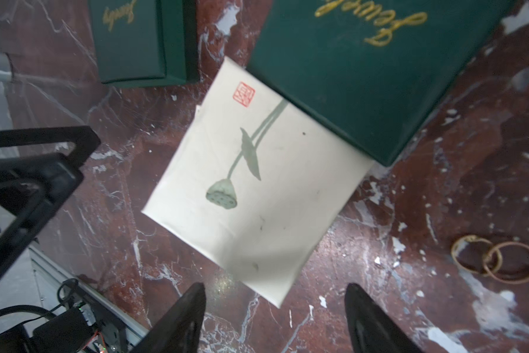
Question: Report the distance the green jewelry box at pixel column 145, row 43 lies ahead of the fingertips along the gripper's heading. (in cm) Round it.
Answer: 10 centimetres

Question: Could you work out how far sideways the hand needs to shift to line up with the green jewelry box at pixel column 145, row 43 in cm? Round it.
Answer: Left by 9 centimetres

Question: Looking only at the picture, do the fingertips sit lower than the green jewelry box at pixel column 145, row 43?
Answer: Yes

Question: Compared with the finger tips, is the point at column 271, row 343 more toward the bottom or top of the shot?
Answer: Bottom

